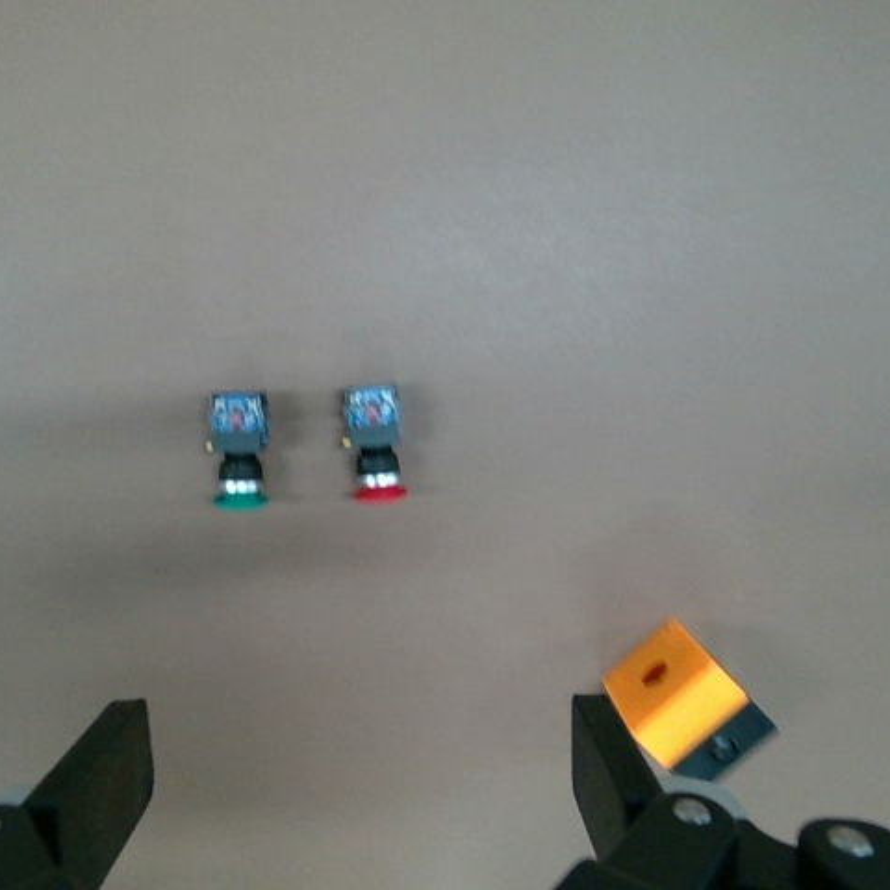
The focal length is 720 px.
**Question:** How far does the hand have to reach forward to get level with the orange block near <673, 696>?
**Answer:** 283 mm ahead.

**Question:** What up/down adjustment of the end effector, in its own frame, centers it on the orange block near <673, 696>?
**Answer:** Go 135 mm down.

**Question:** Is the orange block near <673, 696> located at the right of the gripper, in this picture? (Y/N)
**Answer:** Y.

